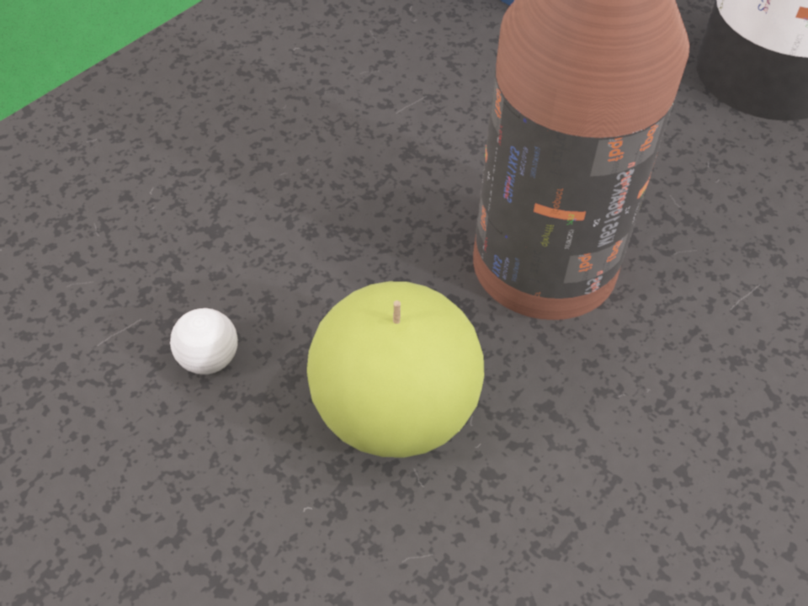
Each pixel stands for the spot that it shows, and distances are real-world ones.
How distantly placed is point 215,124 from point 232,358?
0.468 ft

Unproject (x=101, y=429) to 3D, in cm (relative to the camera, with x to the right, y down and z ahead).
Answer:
(-11.8, 4.9, 36.5)

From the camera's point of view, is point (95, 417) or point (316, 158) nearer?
point (95, 417)

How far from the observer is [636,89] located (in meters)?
0.305

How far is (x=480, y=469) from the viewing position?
35.7cm

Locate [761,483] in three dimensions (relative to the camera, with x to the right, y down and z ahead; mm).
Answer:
(136, 69, 356)

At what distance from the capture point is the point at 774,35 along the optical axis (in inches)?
17.56

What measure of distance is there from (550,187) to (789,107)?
0.203 meters

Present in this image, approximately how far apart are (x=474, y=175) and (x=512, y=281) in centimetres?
8.3

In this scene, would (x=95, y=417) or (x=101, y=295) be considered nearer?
(x=95, y=417)

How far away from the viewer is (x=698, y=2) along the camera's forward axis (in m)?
0.542

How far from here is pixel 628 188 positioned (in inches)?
13.56

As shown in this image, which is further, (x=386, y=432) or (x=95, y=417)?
(x=95, y=417)

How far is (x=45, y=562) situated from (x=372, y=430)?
0.126 m

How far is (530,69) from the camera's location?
0.310 meters

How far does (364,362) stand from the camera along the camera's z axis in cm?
31.9

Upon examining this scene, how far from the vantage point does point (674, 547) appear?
0.340 m
